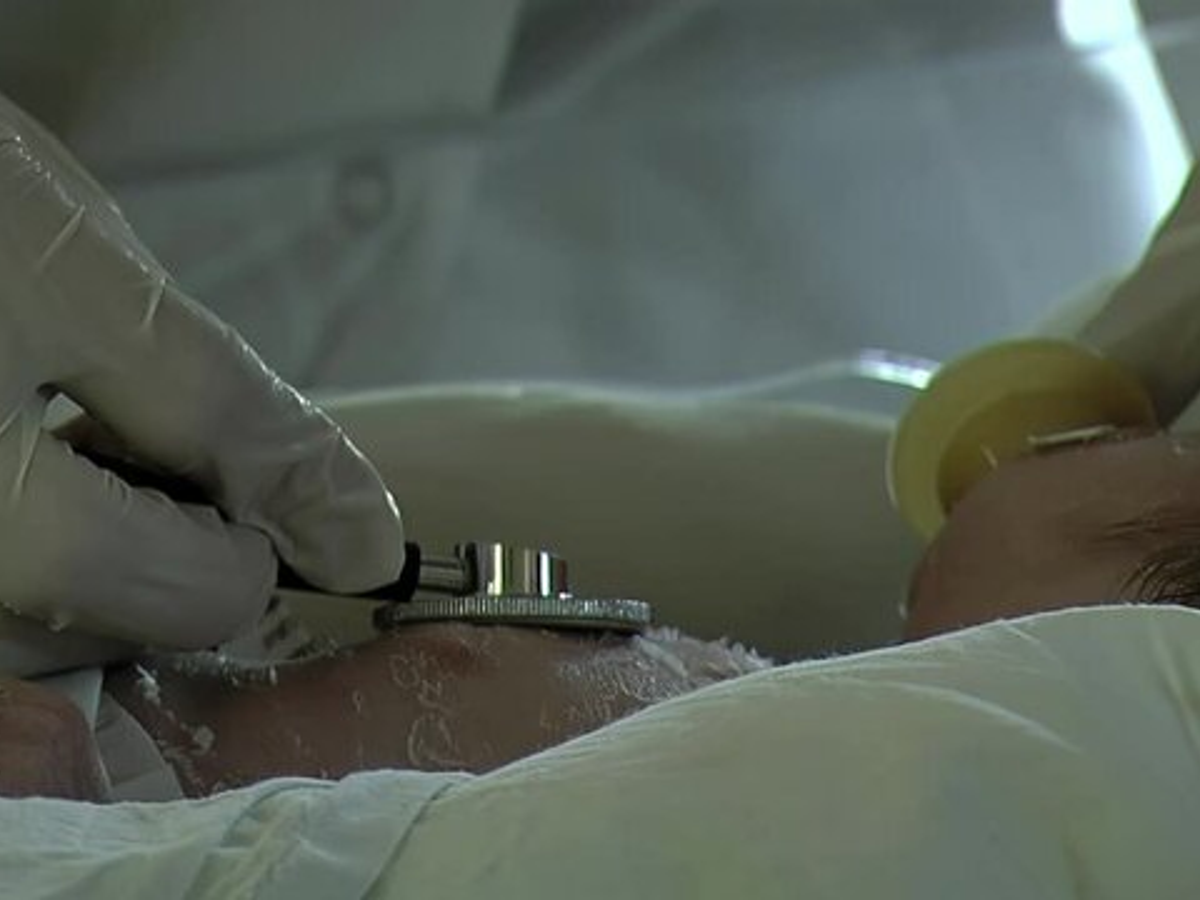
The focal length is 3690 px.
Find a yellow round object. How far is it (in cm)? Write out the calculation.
Pixel: (1001, 418)
Endpoints: (891, 473), (1116, 363)
Size in the image = √((1116 - 891)² + (473 - 363)²) = 250 px
True size ≈ 4.5 cm
Depth = focal length × true size / size in the image = 3690 × 4.5 / 250 = 66.4 cm
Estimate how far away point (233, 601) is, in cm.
54.5
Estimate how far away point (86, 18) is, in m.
0.850
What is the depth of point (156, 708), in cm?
55.7
